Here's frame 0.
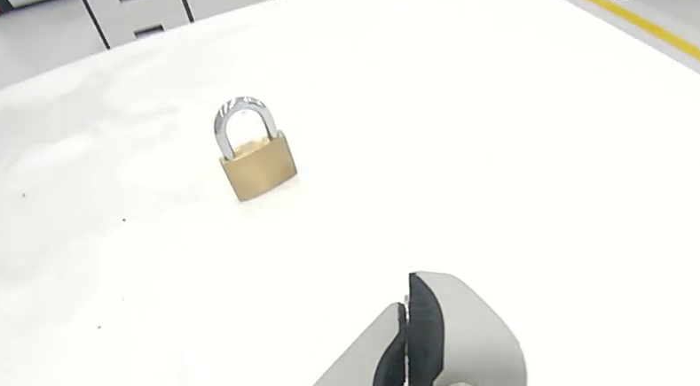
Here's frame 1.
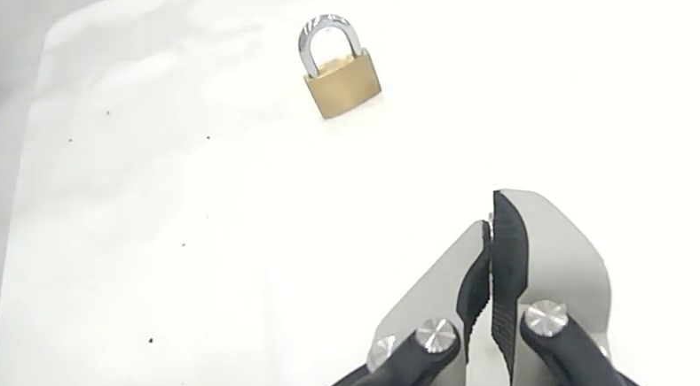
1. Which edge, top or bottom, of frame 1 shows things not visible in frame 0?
bottom
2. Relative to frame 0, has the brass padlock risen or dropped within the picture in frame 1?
risen
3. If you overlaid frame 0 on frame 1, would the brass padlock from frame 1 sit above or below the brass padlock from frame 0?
above
